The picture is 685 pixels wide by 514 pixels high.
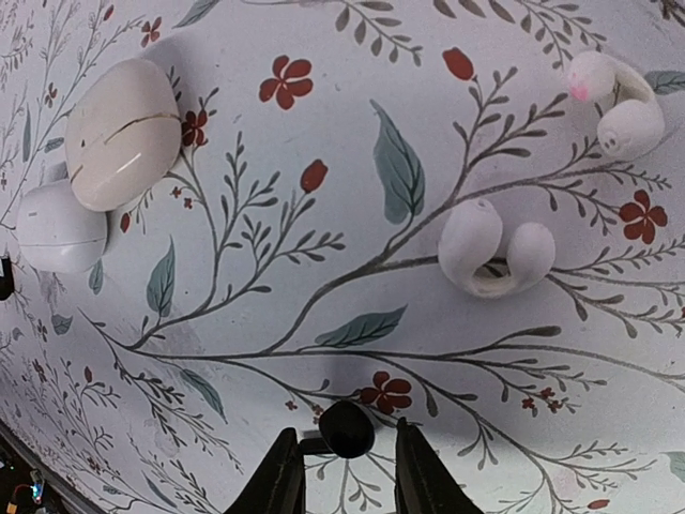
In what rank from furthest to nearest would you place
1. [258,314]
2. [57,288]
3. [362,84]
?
1. [57,288]
2. [258,314]
3. [362,84]

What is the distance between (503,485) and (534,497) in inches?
0.54

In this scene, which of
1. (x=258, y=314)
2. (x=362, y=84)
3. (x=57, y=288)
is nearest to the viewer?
(x=362, y=84)

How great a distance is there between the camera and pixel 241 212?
108 millimetres

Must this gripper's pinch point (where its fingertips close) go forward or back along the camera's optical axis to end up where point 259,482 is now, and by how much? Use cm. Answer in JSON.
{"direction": "back", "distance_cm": 2.8}

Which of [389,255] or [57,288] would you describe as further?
[57,288]

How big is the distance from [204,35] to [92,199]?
0.067m

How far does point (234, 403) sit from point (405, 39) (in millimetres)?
131

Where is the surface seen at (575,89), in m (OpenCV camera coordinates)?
(0.053, -0.037, 0.066)

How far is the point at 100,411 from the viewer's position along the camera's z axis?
163 mm

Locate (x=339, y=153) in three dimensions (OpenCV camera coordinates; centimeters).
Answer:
(-0.1, -2.7, 9.5)

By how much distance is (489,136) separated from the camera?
0.269 ft

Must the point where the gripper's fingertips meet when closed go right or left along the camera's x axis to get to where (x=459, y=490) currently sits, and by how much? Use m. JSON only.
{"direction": "right", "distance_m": 0.022}

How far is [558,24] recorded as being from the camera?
0.070 m

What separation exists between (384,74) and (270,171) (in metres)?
0.042

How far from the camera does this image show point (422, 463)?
71mm

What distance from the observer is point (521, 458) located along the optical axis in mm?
93

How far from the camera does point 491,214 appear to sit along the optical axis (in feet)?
0.245

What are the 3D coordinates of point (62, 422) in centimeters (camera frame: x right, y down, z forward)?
(-20.4, 12.1, 19.0)

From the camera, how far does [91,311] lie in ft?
0.477

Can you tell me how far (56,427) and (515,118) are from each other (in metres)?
0.335

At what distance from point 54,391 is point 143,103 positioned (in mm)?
218

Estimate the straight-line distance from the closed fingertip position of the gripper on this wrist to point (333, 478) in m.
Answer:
0.038

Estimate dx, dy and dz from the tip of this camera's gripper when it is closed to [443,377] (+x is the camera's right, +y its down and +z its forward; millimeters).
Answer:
(27, -18, 4)

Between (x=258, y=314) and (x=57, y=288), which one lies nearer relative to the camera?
(x=258, y=314)

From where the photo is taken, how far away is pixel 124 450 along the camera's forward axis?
0.163 metres

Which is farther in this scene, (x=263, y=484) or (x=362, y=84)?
(x=362, y=84)
